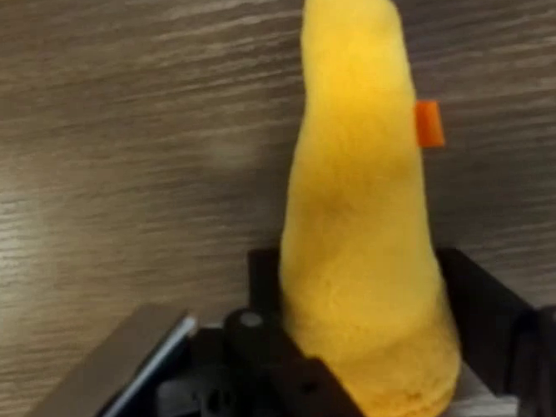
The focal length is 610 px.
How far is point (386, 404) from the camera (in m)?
0.144
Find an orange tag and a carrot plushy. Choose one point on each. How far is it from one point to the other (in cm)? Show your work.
Orange tag: at (429, 124), depth ~ 15.2 cm
Carrot plushy: at (357, 166), depth ~ 14.0 cm
Gap in the image plane ~ 2.3 cm
Depth gap = 15.2 - 14.0 = 1.2 cm
Distance = sqrt(gap in the image plane**2 + depth gap**2) = sqrt(2.3**2 + 1.2**2) = 2.6 cm
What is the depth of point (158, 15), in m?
0.163
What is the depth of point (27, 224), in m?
0.188
